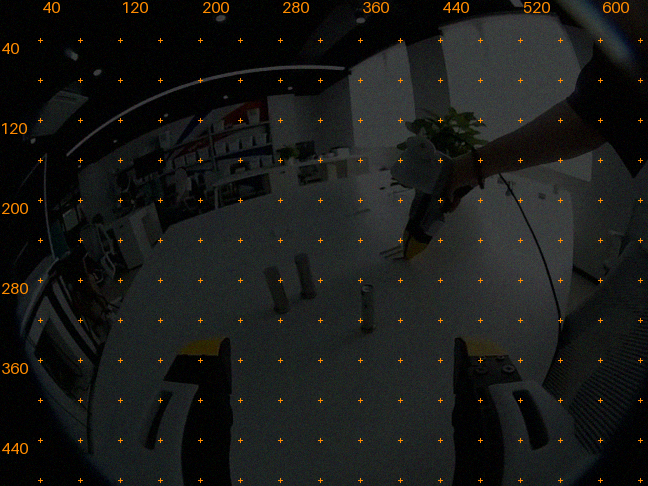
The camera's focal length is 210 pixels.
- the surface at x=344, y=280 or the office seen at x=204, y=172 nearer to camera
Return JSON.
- {"value": "surface at x=344, y=280"}
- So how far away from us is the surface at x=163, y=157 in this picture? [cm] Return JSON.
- {"value_cm": 259}
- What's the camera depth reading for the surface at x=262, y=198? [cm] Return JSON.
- {"value_cm": 99}
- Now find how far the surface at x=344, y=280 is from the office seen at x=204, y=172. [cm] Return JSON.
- {"value_cm": 519}
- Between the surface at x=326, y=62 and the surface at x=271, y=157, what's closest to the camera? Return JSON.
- {"value": "surface at x=326, y=62"}
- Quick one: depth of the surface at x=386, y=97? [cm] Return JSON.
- {"value_cm": 298}
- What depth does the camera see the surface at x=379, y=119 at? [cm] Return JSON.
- {"value_cm": 334}
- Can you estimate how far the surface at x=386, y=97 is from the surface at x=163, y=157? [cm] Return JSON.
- {"value_cm": 404}
